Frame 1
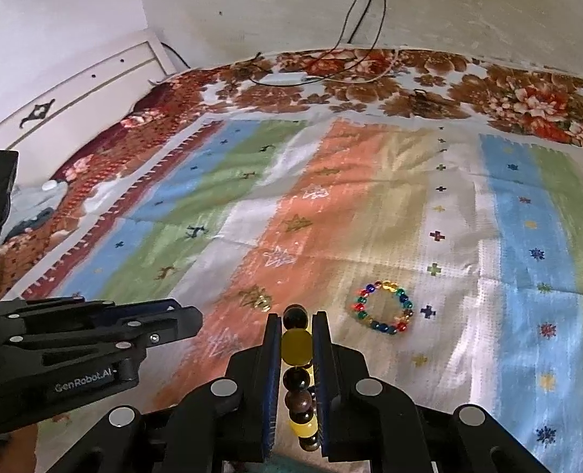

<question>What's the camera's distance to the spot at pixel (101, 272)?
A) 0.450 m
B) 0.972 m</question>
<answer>A</answer>
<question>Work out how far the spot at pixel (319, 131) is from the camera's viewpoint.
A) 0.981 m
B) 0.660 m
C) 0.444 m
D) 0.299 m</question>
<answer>B</answer>
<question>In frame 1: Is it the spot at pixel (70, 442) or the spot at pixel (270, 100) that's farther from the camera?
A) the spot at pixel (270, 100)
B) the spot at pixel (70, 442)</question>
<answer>A</answer>
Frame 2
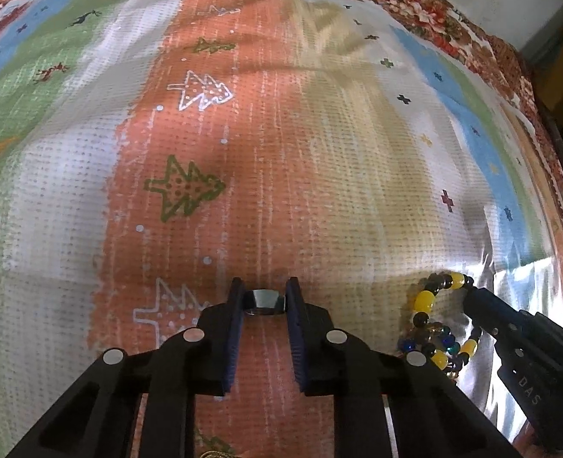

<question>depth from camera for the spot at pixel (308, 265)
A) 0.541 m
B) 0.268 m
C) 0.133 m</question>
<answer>C</answer>
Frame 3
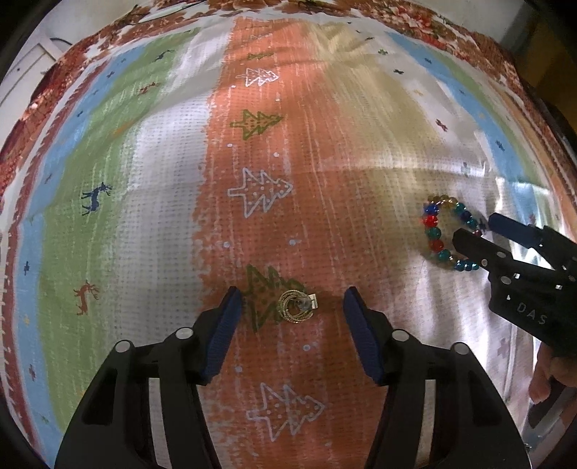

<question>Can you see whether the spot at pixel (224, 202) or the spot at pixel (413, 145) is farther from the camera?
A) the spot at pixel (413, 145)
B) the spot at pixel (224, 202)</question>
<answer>A</answer>
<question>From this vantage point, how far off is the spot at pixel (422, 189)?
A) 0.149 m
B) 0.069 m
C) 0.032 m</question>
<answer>A</answer>
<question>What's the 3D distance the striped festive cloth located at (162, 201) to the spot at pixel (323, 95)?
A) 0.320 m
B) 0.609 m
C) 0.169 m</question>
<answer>C</answer>
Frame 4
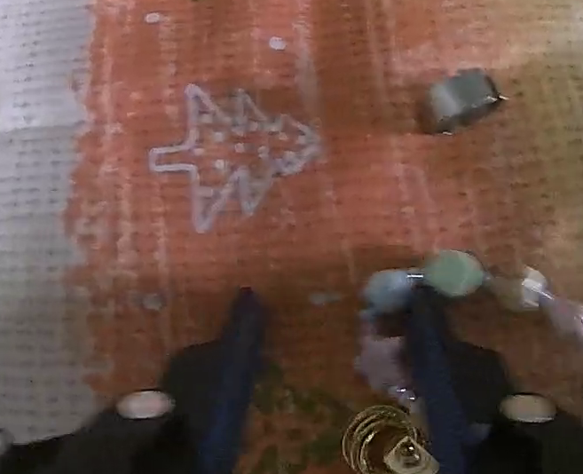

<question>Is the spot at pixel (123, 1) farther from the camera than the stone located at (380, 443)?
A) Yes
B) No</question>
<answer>A</answer>
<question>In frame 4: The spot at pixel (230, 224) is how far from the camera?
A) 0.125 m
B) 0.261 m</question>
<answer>A</answer>
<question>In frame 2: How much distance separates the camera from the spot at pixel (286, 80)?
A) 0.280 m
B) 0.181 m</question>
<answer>B</answer>
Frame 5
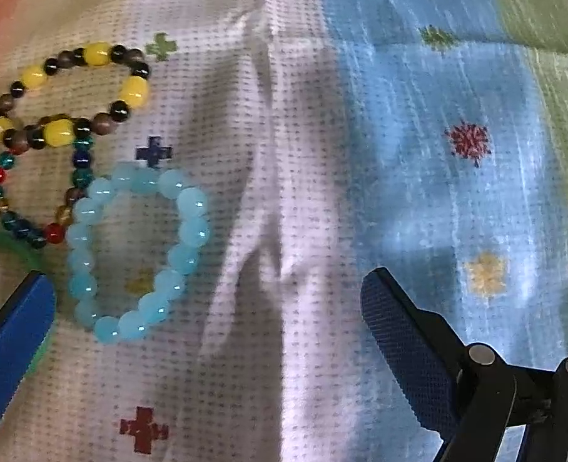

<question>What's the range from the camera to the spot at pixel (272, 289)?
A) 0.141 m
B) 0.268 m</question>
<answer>A</answer>
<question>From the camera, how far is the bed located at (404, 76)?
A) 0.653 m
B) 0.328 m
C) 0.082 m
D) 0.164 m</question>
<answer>D</answer>
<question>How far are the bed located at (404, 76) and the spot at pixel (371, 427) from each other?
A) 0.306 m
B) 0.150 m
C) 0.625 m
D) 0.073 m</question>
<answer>B</answer>
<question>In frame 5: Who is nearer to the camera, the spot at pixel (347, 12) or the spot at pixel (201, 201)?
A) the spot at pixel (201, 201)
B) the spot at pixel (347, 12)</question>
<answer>A</answer>
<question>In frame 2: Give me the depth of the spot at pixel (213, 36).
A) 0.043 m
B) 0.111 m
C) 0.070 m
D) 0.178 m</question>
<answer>D</answer>
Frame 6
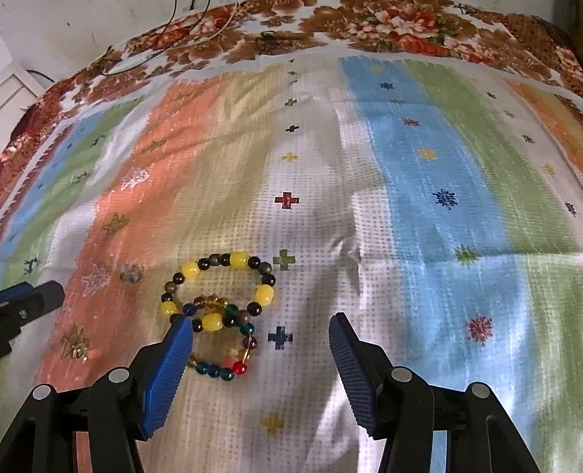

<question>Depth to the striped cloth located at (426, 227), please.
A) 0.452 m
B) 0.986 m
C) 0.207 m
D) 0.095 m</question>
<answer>C</answer>
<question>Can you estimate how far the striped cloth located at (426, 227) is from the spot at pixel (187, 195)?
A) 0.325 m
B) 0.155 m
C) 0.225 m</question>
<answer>C</answer>
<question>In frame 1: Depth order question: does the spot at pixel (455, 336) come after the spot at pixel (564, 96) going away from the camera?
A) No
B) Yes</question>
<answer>A</answer>
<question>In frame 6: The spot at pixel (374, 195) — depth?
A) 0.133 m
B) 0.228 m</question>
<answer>B</answer>
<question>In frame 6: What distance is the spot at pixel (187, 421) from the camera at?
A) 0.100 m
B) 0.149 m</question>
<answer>B</answer>
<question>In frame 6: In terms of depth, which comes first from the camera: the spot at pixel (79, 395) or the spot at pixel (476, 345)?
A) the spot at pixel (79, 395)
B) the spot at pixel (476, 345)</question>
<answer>A</answer>
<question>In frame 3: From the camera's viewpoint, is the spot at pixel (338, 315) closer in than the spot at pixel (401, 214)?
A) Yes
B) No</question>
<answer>A</answer>
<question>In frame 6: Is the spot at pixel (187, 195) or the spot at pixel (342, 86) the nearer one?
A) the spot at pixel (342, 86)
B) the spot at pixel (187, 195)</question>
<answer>B</answer>
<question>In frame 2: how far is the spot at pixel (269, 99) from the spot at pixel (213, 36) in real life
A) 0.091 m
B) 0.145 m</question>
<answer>A</answer>
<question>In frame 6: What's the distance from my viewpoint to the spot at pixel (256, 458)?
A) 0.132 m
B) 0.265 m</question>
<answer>A</answer>
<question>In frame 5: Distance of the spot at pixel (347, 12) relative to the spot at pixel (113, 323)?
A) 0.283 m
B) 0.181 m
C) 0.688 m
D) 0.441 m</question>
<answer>B</answer>
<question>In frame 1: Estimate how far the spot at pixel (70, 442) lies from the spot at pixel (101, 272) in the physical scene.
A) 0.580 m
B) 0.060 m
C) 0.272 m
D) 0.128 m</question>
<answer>C</answer>
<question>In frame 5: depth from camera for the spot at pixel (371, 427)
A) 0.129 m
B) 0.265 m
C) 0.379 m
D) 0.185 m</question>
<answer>A</answer>
